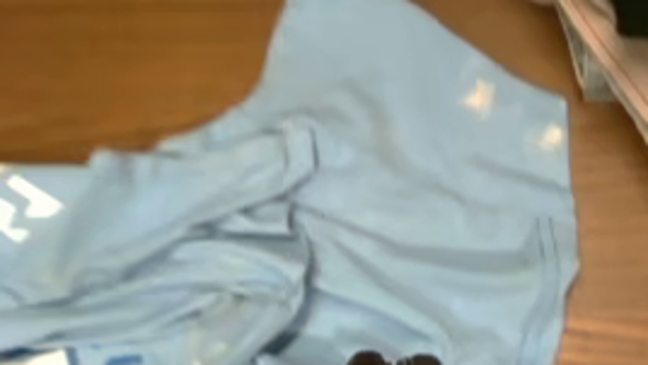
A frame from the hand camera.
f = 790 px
[request] Compute the norm of the vector from the spot at (32, 143) to the spot at (641, 226).
[A] 24.1 centimeters
[B] 40.9 centimeters
[reply] B
[request] What distance is the spot at (641, 226) from the camera at?
[A] 46.2 centimeters
[B] 88.9 centimeters
[C] 24.0 centimeters
[D] 12.5 centimeters
[reply] A
[request] How far is the spot at (262, 267) from me, looking through this camera?
[A] 94.1 centimeters
[B] 50.1 centimeters
[reply] B
[request] Estimate depth: the spot at (100, 114).
[A] 11.7 centimeters
[B] 25.6 centimeters
[C] 122.1 centimeters
[D] 55.9 centimeters
[reply] D
